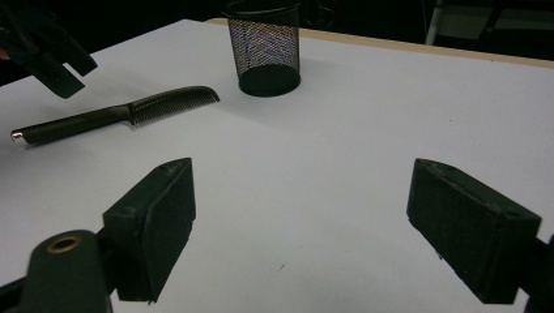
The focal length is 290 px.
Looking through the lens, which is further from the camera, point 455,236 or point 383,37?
point 383,37

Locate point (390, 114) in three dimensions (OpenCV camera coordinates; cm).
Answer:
(12.1, -4.5, 30.3)

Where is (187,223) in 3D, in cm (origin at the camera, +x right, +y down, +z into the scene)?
(-2.8, 2.1, 8.9)

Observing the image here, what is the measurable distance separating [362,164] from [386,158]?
0.077ft

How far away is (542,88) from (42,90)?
0.648 metres

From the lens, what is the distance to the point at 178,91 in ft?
1.178

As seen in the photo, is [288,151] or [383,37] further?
[383,37]

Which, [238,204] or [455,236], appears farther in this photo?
[238,204]

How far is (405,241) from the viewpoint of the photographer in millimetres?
190

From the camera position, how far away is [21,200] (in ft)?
0.811

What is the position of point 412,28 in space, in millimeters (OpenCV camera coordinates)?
(841, -793, 1745)

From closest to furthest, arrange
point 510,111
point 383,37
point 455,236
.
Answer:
point 455,236
point 510,111
point 383,37

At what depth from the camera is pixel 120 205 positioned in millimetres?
65

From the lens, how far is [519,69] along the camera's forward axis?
35.0 centimetres

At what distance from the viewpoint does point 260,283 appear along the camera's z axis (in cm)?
17.6

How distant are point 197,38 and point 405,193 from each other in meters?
0.474

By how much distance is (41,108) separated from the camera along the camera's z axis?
370 millimetres

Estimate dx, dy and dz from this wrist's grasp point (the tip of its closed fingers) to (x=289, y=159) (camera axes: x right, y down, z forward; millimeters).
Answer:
(3, -3, 149)

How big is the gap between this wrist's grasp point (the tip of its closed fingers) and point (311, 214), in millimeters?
109

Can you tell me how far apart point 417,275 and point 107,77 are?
473 mm

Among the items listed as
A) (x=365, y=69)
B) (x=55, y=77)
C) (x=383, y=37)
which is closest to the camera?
(x=55, y=77)

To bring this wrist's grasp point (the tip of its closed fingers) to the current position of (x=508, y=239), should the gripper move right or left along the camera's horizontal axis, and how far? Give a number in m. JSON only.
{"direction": "right", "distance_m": 0.043}

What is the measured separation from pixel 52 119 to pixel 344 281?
0.384 metres

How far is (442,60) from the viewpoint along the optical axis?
386 millimetres

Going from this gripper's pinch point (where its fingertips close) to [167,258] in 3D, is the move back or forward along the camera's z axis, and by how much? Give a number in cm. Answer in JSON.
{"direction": "back", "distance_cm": 3.8}

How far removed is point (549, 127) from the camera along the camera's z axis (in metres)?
0.266

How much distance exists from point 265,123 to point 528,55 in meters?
0.951
